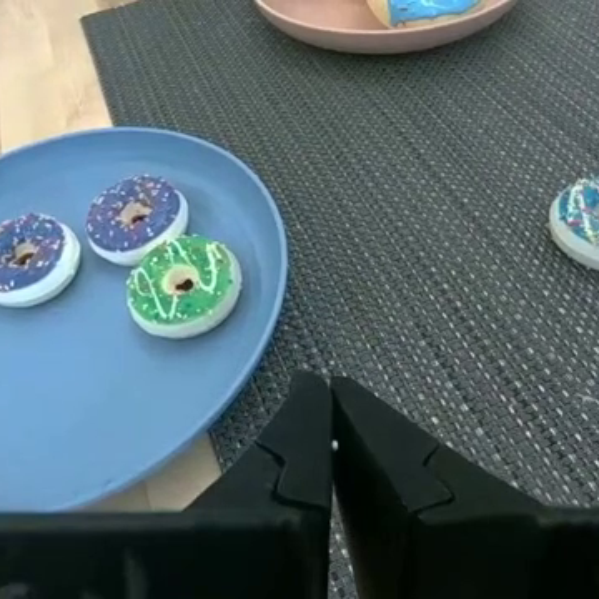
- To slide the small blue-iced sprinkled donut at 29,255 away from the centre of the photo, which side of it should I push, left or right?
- right
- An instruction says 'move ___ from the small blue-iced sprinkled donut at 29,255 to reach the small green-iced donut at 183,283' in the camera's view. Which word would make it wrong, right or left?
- left
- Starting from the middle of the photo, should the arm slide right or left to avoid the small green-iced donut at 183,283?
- right
